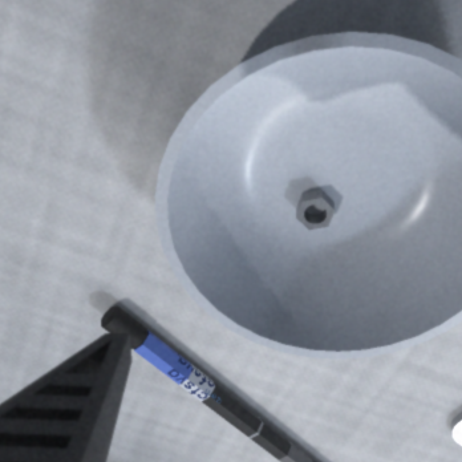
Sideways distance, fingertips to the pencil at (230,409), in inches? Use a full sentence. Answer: The TCP must translate sideways to align with the pencil at (230,409), by 0.9 inches left.
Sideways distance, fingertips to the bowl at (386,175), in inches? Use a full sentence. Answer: The TCP must translate sideways to align with the bowl at (386,175), by 0.9 inches right.
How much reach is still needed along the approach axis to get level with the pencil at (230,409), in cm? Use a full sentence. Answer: Along where the gripper points, the separation between its tips and the pencil at (230,409) is 7.2 centimeters.
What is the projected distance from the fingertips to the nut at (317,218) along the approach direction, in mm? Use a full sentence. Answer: Depth-wise, along the approach, the nut at (317,218) lies in front of the fingers by 69 millimeters.
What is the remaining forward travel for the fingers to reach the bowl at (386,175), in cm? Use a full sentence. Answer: The along-axis distance from the fingertips to the bowl at (386,175) works out to 7.1 centimeters.
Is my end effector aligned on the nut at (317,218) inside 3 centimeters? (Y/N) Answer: Y.
